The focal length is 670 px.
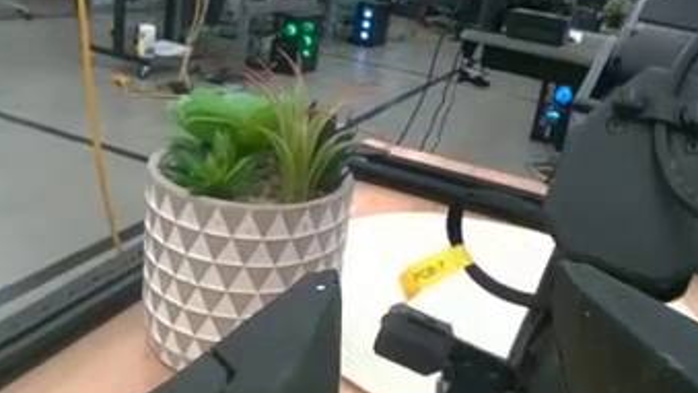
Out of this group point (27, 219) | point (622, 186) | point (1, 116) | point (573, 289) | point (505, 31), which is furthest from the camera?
point (1, 116)

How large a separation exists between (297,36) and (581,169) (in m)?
4.784

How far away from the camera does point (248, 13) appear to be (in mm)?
4782

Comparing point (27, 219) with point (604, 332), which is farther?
point (27, 219)

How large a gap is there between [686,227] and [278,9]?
4.857 m

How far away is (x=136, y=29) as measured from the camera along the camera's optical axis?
15.777ft

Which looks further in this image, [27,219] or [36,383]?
[27,219]

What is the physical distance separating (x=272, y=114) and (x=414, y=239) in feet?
0.970

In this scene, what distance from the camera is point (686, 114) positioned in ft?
0.757

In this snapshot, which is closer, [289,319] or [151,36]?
[289,319]

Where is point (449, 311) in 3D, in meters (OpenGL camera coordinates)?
(0.084, -0.094, -0.550)

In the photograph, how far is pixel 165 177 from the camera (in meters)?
0.428

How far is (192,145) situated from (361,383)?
19.1cm

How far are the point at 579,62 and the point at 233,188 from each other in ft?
3.288

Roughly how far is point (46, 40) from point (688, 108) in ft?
17.668

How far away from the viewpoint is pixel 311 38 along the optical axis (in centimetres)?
488.3

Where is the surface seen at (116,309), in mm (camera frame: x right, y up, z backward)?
(-165, -80, -487)

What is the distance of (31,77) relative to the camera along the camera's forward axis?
13.083ft

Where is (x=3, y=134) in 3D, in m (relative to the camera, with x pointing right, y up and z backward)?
(-1.597, 0.289, -3.144)

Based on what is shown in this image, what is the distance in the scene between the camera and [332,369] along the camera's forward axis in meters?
0.093

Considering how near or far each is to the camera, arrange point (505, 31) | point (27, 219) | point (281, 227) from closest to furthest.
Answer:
1. point (281, 227)
2. point (505, 31)
3. point (27, 219)

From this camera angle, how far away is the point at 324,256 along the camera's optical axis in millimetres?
419

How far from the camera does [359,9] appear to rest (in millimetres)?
5138
